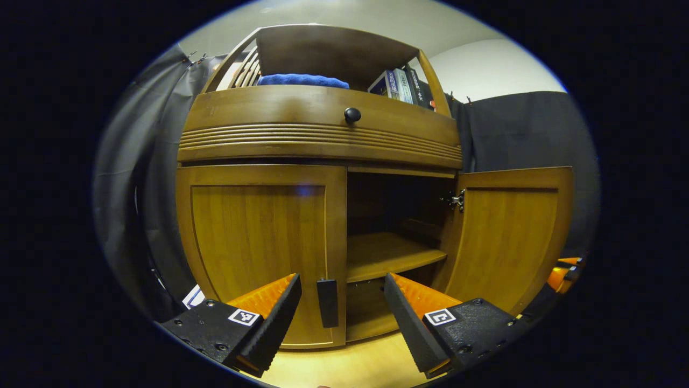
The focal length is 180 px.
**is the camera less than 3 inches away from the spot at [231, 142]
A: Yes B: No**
B

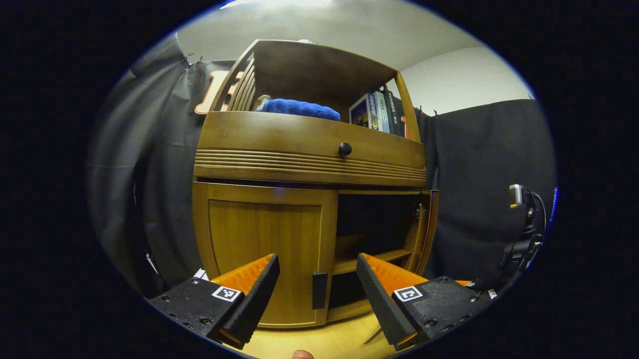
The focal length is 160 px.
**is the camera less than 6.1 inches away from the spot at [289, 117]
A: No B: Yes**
A

